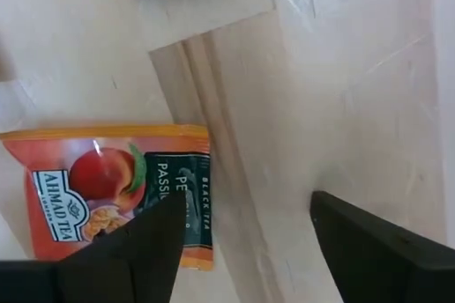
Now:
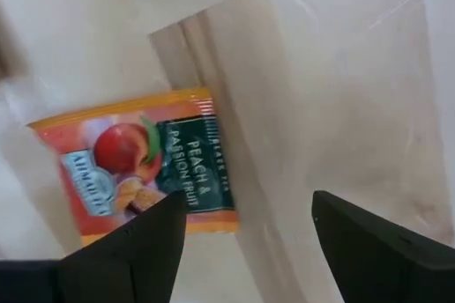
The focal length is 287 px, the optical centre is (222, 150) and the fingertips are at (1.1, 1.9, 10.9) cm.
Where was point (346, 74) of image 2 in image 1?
[352, 110]
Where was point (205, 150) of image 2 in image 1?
[192, 187]
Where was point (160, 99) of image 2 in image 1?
[152, 128]
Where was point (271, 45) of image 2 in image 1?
[278, 76]
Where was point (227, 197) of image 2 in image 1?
[206, 235]
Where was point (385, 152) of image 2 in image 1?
[386, 190]
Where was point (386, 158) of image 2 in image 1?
[387, 195]
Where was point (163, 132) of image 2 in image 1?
[150, 163]
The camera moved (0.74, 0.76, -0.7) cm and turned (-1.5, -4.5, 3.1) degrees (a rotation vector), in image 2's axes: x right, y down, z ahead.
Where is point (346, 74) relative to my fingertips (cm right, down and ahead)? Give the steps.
Match in image 1: (352, 110)
Lens distortion: small
Without the rotation = (352, 110) rotated by (1.5, 4.5, -3.1) degrees = (378, 93)
Disparity in x = 378 − 346 = 32 px
Pixels from centre = 378 − 222 = 156 px
Depth = (focal length × move right − pixels from centre × move ahead) / disparity = (287 × 0.74 − 156 × (-0.7)) / 32 = (212.38 − (-109.2)) / 32 = 321.58 / 32 = 10.0 cm
Right of the camera = (x − centre x) × depth / focal length = (346 − 222) × 10.0 / 287 = 4.3 cm
Down from the camera = (y − centre y) × depth / focal length = (74 − 150) × 10.0 / 287 = -2.6 cm
From the fingertips = (right, down, depth) − fingertips = (4.3, -2.6, 10.0) − (1.1, 1.9, 10.9) = (3.2, -4.5, -0.9) cm
Would closing now pinch that exact spot? no
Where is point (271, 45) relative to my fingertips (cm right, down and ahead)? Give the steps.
Match in image 1: (278, 76)
Lens distortion: small
Without the rotation = (278, 76) rotated by (1.5, 4.5, -3.1) degrees = (298, 63)
Disparity in x = 298 − 271 = 27 px
Pixels from centre = 298 − 222 = 76 px
Depth = (focal length × move right − pixels from centre × move ahead) / disparity = (287 × 0.74 − 76 × (-0.7)) / 27 = (212.38 − (-53.2)) / 27 = 265.58 / 27 = 9.8 cm
Right of the camera = (x − centre x) × depth / focal length = (271 − 222) × 9.8 / 287 = 1.7 cm
Down from the camera = (y − centre y) × depth / focal length = (45 − 150) × 9.8 / 287 = -3.6 cm
From the fingertips = (right, down, depth) − fingertips = (1.7, -3.6, 9.8) − (1.1, 1.9, 10.9) = (0.6, -5.5, -1.1) cm
Would closing now pinch that exact spot? no
